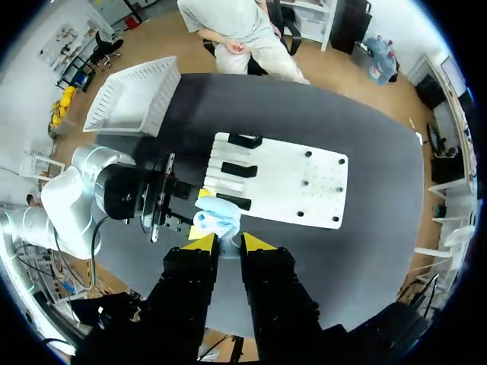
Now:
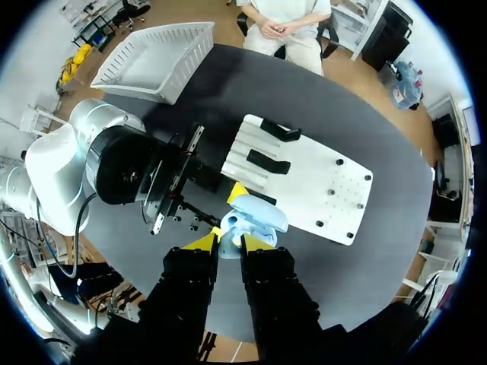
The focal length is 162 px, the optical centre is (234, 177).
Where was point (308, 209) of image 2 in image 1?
[286, 203]
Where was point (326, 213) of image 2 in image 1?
[304, 203]
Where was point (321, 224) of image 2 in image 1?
[301, 214]
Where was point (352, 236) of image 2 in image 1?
[338, 219]
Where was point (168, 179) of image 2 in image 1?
[154, 197]
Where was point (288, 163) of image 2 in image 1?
[255, 167]
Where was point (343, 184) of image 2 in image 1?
[317, 173]
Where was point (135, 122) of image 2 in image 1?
[125, 158]
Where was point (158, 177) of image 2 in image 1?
[148, 196]
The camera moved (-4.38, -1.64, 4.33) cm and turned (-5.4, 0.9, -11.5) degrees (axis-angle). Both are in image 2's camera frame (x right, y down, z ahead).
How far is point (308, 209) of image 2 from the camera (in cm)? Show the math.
Match in image 1: (286, 203)
Lens distortion: too large to triangulate
Estimated depth ≈ 25.9 cm
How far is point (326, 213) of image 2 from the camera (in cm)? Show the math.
Match in image 1: (304, 203)
Lens distortion: too large to triangulate
Estimated depth ≈ 25.4 cm
